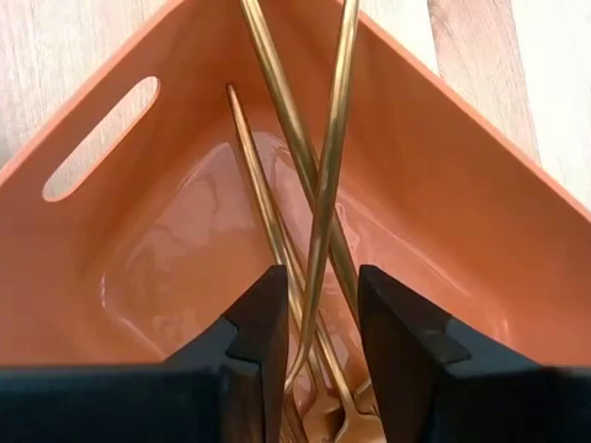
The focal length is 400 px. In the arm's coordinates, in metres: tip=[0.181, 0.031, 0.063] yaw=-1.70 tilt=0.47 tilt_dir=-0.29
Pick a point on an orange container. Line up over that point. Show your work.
Orange container: at (57, 271)
Going straight down, the gripper lands at: (297, 278)
Error right in the picture ≈ -0.089 m
Error up in the picture ≈ 0.004 m
Picture right, in the arm's axes = (cos(yaw), sin(yaw)) = (cos(-1.70), sin(-1.70)) = (-0.129, -0.992)
Picture up, in the arm's axes = (-sin(yaw), cos(yaw)) = (0.992, -0.129)
Move = error right × picture right + error up × picture up = -0.089 × (-0.129, -0.992) + 0.004 × (0.992, -0.129) = (0.015, 0.088) m
New position = tip + move = (0.181, 0.031) + (0.015, 0.088) = (0.196, 0.119) m
Length of the move = √(0.015² + 0.088²) = 0.089 m
Lined up before moving (within 0.02 m)? 0.089 ≥ 0.02, so no
